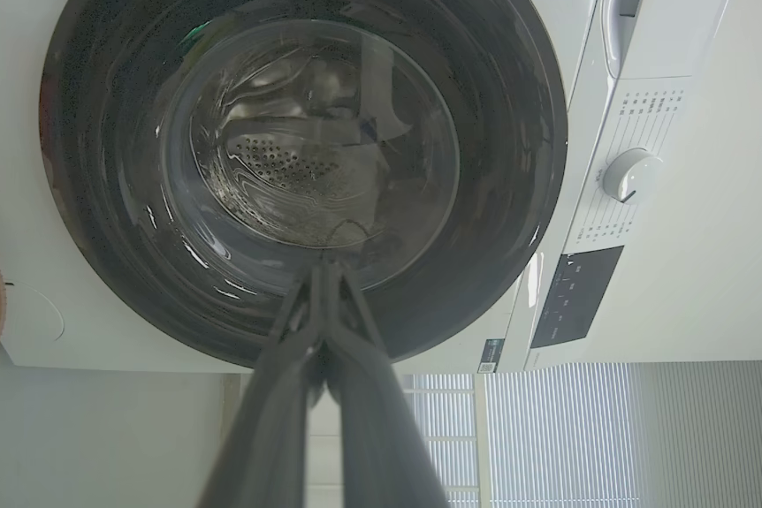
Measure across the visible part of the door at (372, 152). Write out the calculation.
True span ≈ 48.5 cm
Edges: (42, 152), (565, 152)
Span in the image = 565 − 42 = 523 px
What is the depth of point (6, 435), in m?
0.645
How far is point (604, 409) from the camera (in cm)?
124.7
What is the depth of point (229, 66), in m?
0.417
